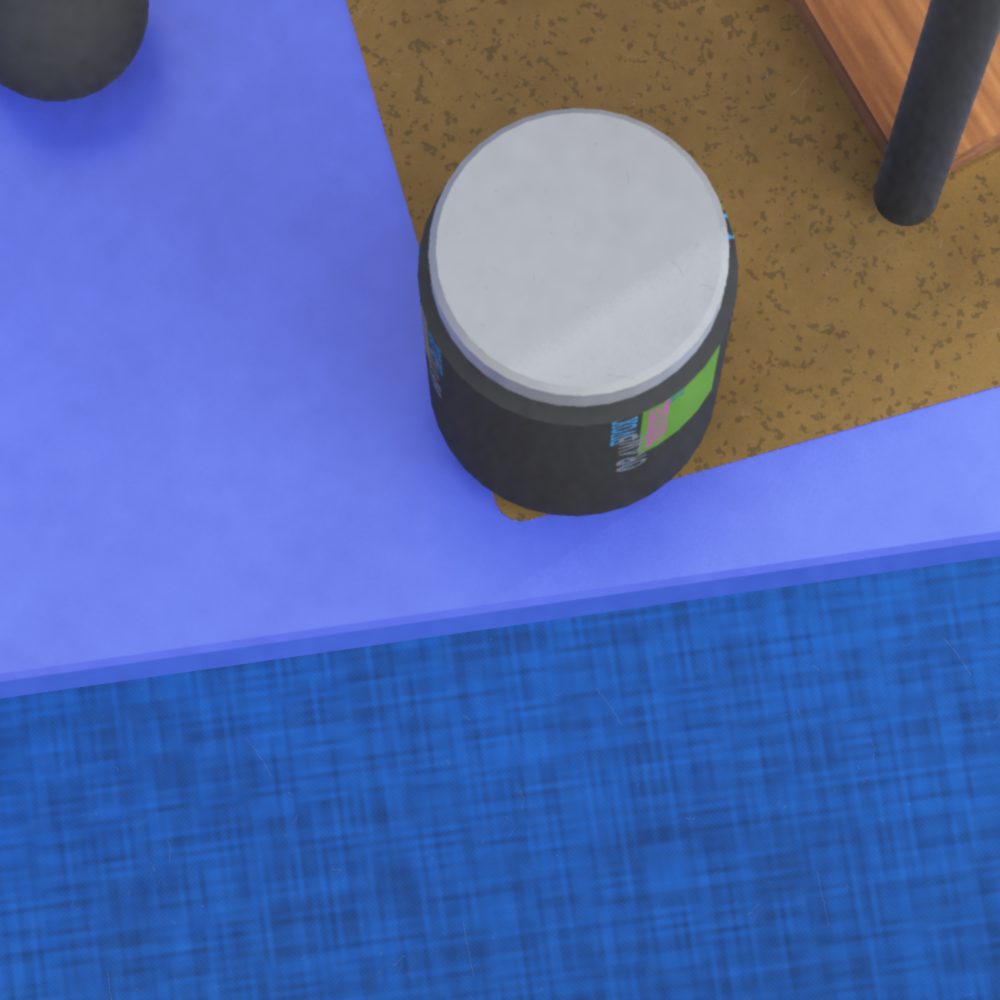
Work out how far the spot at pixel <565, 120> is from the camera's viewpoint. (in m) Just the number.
0.938
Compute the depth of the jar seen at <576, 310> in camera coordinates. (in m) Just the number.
0.925
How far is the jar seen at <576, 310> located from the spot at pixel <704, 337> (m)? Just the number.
0.036
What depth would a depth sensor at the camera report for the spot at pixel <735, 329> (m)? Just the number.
1.061
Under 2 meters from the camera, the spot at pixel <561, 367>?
yes
